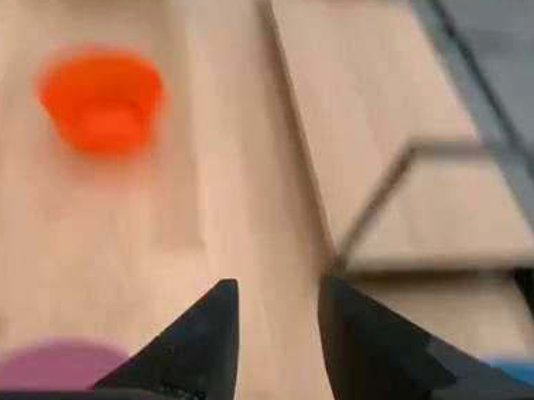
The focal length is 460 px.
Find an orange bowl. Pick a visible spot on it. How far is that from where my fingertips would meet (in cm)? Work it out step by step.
Where the fingertips would meet: at (276, 296), depth ≈ 10.9 cm
Orange bowl: at (99, 86), depth ≈ 45.2 cm
Ahead = object depth - fingertip depth = 45.2 - 10.9 = 34.3 cm
Right of the fingertips ≈ -14.3 cm
Down from the fingertips ≈ -14.9 cm
Straight-line distance = √(ahead² + right² + down²) = √(34.3² + (-14.3)² + (-14.9)²) = 40.0 cm
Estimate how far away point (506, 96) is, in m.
1.866
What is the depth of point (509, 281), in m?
0.409
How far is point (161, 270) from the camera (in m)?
0.372
